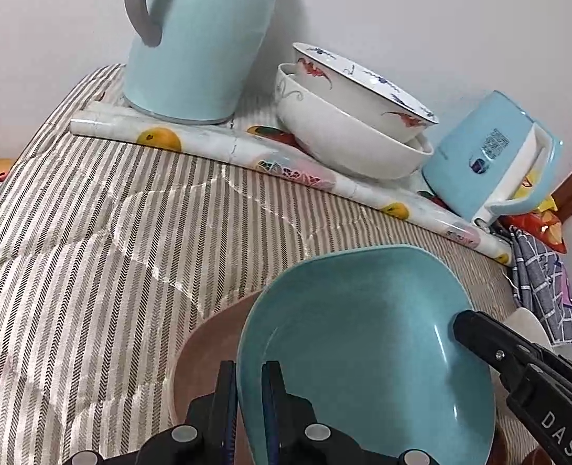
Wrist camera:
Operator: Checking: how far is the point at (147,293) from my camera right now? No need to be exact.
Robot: 7 in, roughly.
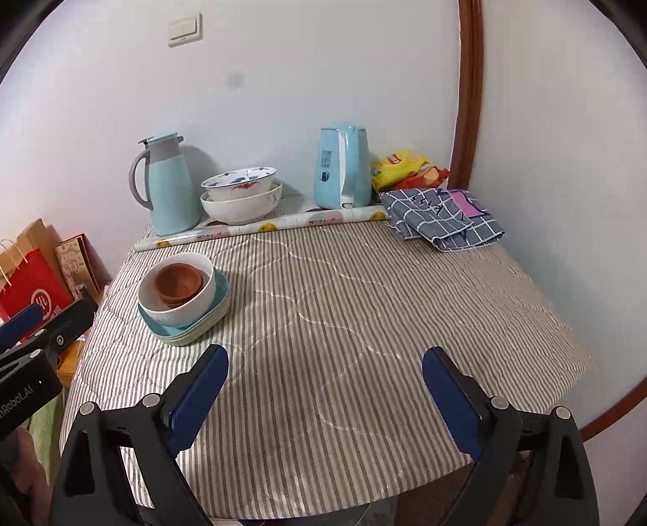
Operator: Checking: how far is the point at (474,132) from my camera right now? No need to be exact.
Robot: 25 in, roughly.
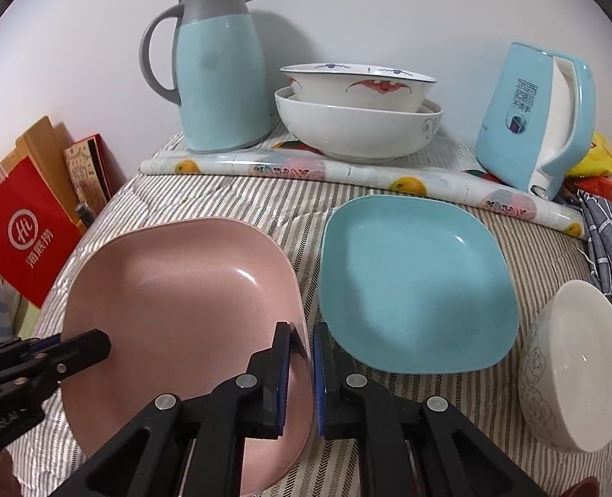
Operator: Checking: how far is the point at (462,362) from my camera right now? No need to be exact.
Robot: 5 in, roughly.
